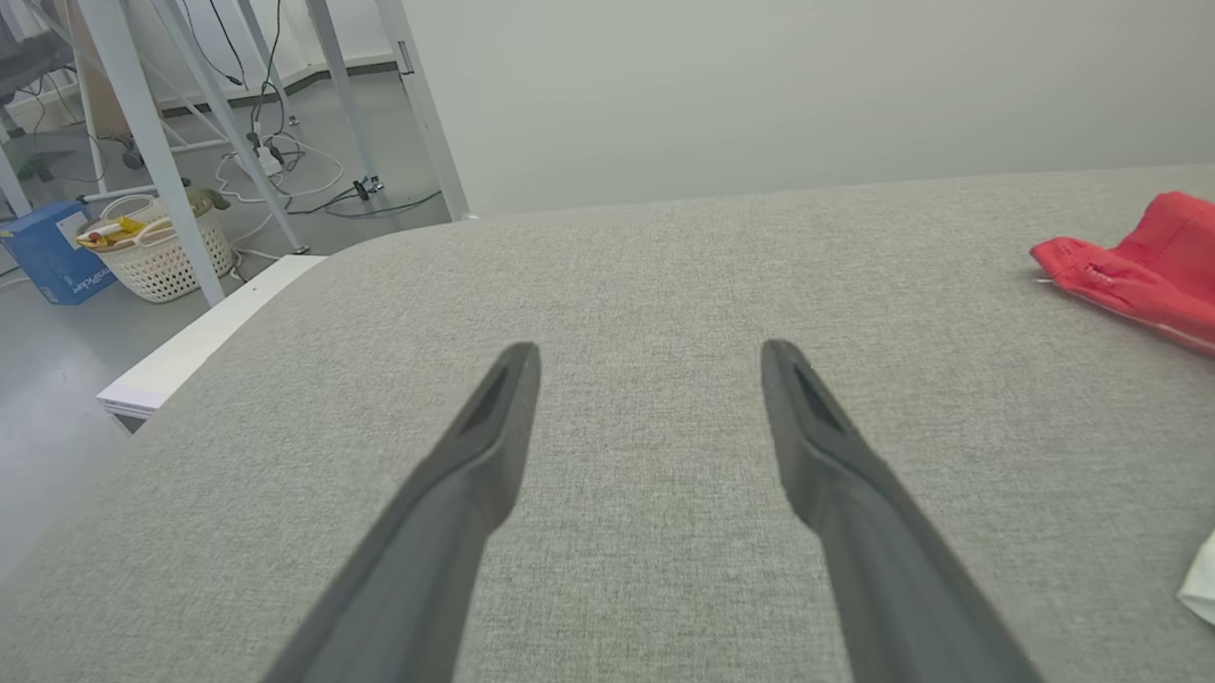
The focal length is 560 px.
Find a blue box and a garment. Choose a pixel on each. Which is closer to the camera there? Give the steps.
Blue box: pixel (54, 252), depth ≈ 117.9 cm
Garment: pixel (1211, 271), depth ≈ 23.4 cm
Comparison: 23.4 < 117.9
Closer: garment
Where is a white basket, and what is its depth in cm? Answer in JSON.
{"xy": [162, 254], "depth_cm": 112.0}
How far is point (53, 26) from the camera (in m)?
1.693
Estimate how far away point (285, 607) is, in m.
0.196
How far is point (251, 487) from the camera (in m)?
0.245
